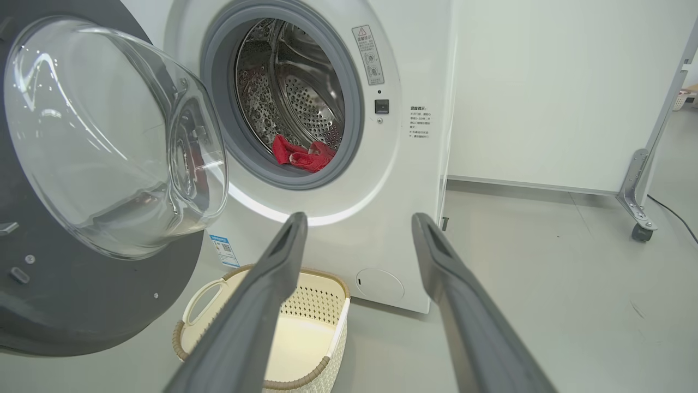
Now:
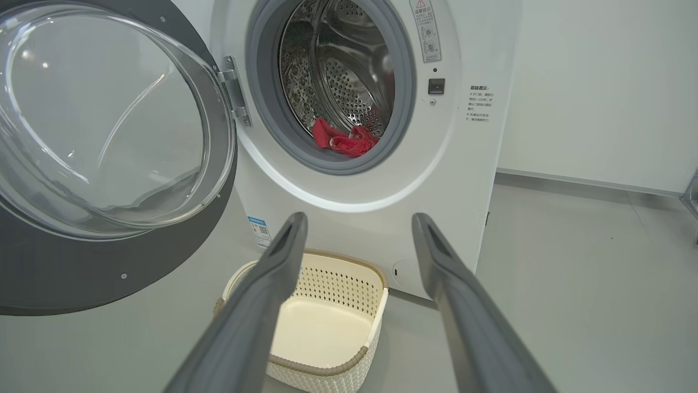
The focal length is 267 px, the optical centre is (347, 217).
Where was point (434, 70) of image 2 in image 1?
[378, 91]
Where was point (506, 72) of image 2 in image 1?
[440, 94]
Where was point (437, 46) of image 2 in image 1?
[380, 70]
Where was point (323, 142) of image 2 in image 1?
[282, 158]
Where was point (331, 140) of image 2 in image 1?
[291, 155]
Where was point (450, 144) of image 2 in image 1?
[397, 159]
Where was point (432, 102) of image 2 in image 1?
[379, 121]
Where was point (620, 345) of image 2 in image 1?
[567, 336]
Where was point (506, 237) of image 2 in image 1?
[464, 240]
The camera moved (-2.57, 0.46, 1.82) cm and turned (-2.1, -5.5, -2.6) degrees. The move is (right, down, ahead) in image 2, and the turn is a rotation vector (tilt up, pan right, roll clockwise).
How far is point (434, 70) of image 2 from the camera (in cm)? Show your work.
In image 1: (378, 91)
Lens distortion: small
With the camera's turn undone = (378, 91) rotated by (2.1, 5.5, 2.6) degrees = (411, 79)
Disparity in x = 411 - 434 = -23 px
Pixels from centre = 411 - 347 = 64 px
Depth = (focal length · move right - pixels from centre · move ahead) / disparity = (267 · (-2.57) - 64 · 1.82) / (-23) = (-686.19 - 116.48) / (-23) = -802.67 / (-23) = 34.9 cm
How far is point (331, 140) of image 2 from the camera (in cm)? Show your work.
In image 1: (291, 155)
Lens distortion: small
With the camera's turn undone = (291, 155) rotated by (2.1, 5.5, 2.6) degrees = (320, 144)
Disparity in x = 320 - 331 = -11 px
Pixels from centre = 320 - 347 = -27 px
Depth = (focal length · move right - pixels from centre · move ahead) / disparity = (267 · (-2.57) - (-27) · 1.82) / (-11) = (-686.19 - (-49.14)) / (-11) = -637.05 / (-11) = 57.9 cm
